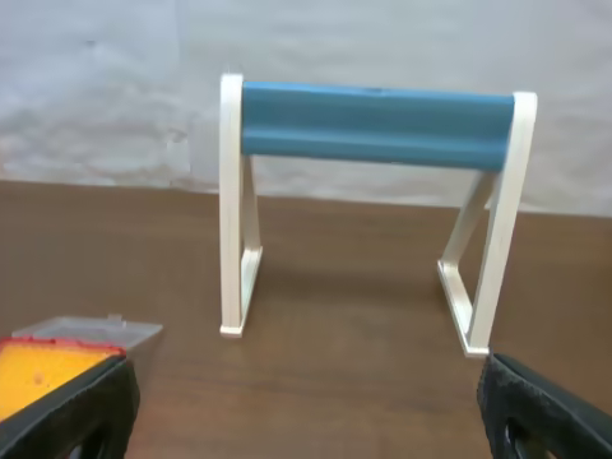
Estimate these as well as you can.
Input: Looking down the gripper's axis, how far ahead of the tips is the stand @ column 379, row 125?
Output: The stand @ column 379, row 125: 336 mm.
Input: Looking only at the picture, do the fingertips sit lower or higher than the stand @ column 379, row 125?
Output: In the picture, the fingertips appear lower than the stand @ column 379, row 125.
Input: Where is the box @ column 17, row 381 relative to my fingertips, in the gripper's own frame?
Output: The gripper should go 258 mm left, 215 mm down and 180 mm forward.
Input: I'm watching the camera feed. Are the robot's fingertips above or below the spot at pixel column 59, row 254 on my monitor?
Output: In the image, the robot's fingertips are below the spot at pixel column 59, row 254.
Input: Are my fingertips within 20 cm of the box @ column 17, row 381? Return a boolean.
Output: false
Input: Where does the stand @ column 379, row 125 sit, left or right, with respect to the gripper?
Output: Right for the stand @ column 379, row 125.
